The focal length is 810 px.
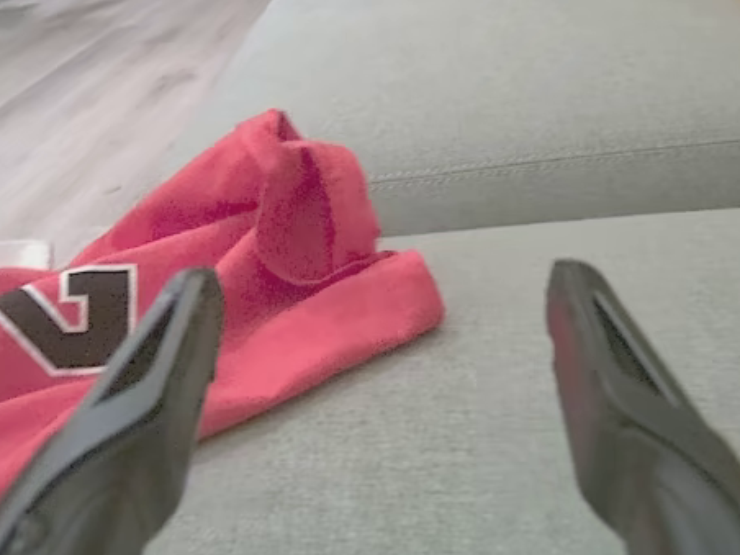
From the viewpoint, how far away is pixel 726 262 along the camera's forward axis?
0.336 meters

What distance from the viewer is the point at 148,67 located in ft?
7.133

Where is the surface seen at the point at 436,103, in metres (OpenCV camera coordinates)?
(0.050, -0.130, 0.599)

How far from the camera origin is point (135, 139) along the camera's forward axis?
1.694 m

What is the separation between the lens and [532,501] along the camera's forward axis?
233 mm

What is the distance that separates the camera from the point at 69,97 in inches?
79.80

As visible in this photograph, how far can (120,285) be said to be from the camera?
322mm

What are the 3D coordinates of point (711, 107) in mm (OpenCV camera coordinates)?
(239, -119, 556)

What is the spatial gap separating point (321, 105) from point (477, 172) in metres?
0.148

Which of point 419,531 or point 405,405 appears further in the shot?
point 405,405

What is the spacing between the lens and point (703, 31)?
65.9 centimetres

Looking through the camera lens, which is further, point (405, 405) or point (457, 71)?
point (457, 71)

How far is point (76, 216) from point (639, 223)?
3.961ft

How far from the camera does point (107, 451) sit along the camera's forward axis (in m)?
0.078

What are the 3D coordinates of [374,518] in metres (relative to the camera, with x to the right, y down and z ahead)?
(0.001, 0.069, 0.236)

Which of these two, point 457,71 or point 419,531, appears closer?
point 419,531

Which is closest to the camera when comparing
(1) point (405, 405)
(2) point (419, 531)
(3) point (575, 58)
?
(2) point (419, 531)

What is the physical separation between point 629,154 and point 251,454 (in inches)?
14.96

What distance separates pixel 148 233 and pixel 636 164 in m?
0.340

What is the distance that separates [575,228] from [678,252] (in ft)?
0.167

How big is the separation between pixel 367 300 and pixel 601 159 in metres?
0.300

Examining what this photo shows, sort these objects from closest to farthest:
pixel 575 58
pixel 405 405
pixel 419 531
pixel 419 531, pixel 405 405, pixel 575 58

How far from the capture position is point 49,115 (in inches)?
75.88
